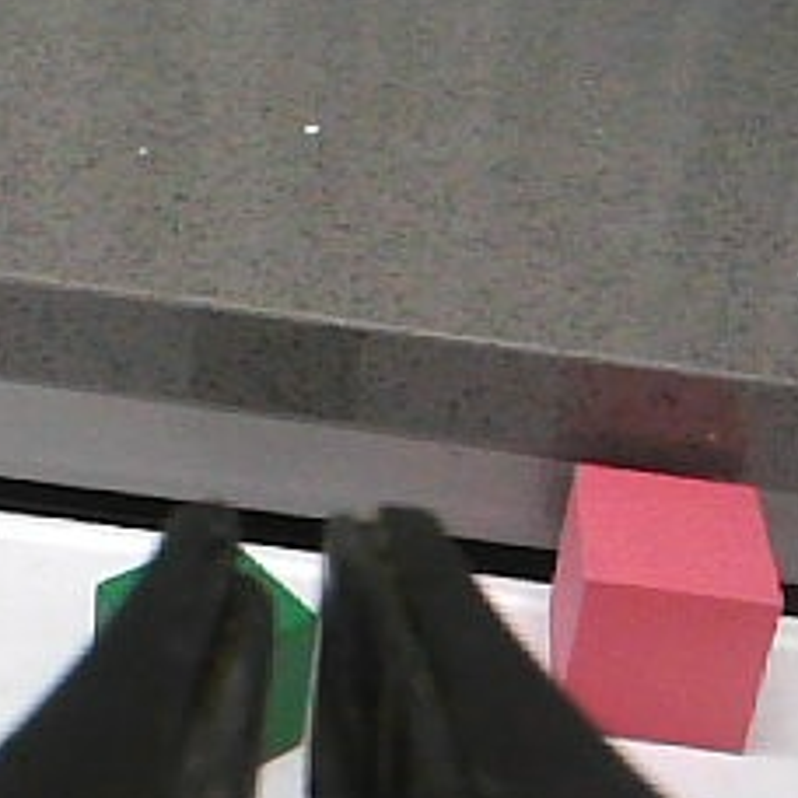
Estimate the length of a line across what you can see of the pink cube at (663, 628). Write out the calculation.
True span ≈ 8.2 cm
Endpoints: (648, 740), (683, 480)
Span in the image = sqrt((683 - 648)^2 + (740 - 480)^2) = 262 px
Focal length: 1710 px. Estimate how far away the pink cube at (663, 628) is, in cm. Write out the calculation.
Distance from the camera = focal length * true span / span in the image = 1710 * 8.2 / 262 = 53.5 cm
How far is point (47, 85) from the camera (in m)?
0.717
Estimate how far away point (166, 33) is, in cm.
78.2
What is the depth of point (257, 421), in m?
0.591
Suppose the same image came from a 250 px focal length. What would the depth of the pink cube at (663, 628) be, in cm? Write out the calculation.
Distance from the camera = focal length * true span / span in the image = 250 * 8.2 / 262 = 7.8 cm
